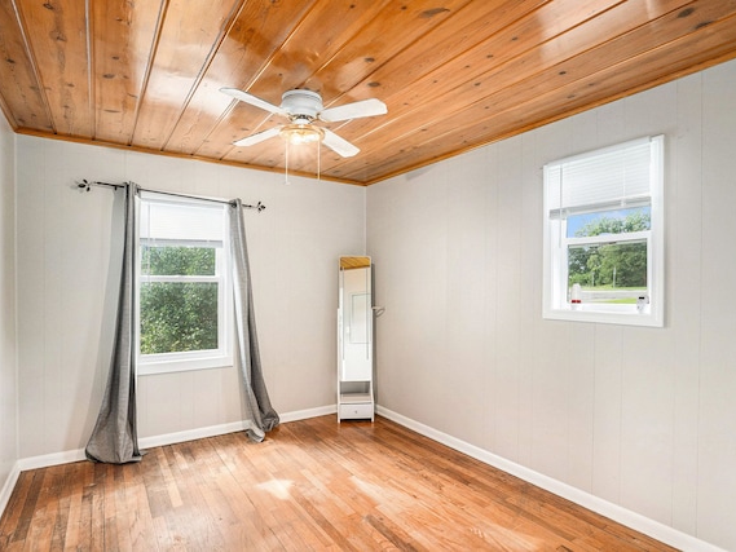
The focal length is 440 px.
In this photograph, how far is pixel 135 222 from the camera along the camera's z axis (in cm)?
346

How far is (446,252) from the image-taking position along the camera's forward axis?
12.1 feet

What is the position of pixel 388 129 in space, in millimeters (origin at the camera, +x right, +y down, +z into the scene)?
(147, -1036, 3104)

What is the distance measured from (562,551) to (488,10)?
254 cm

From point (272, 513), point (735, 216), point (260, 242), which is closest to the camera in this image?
point (735, 216)

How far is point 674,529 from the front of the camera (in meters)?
2.28

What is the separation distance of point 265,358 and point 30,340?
1.81 m

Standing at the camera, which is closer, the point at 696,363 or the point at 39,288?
the point at 696,363

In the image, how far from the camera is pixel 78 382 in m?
3.33

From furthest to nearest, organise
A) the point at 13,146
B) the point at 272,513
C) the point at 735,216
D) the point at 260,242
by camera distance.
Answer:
the point at 260,242, the point at 13,146, the point at 272,513, the point at 735,216

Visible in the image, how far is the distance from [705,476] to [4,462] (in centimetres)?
399

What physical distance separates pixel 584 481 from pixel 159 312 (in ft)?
11.2

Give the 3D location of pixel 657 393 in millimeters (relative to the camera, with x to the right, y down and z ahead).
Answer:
(1561, 634, 2360)

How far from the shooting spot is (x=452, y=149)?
3581mm

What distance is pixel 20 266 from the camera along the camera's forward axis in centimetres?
312

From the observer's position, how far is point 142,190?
11.7ft

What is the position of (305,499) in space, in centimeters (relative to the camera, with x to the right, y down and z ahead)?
(-39, 141, 276)

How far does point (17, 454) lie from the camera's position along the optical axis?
3098mm

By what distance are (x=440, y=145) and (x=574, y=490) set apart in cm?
260

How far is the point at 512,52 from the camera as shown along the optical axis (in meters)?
2.04

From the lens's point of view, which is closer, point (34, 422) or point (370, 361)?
point (34, 422)

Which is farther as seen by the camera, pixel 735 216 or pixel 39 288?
pixel 39 288

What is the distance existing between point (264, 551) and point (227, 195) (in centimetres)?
286
